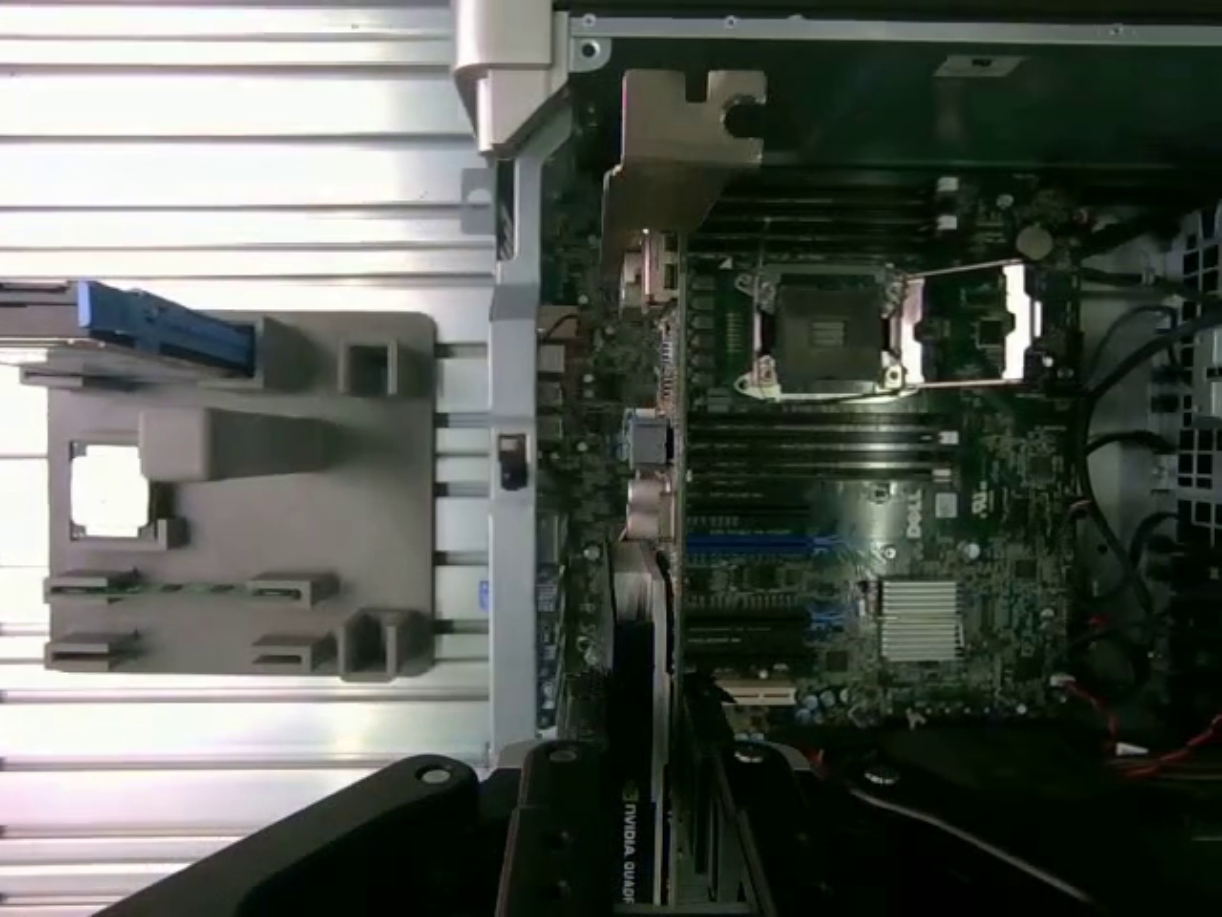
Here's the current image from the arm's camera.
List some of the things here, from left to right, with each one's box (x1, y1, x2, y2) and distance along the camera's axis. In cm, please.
1. blue and black component: [0, 281, 258, 378]; 26.8 cm
2. green motherboard: [538, 183, 1079, 737]; 41.6 cm
3. blue and black component: [685, 531, 846, 558]; 41.5 cm
4. silver heat sink: [880, 579, 962, 663]; 41.4 cm

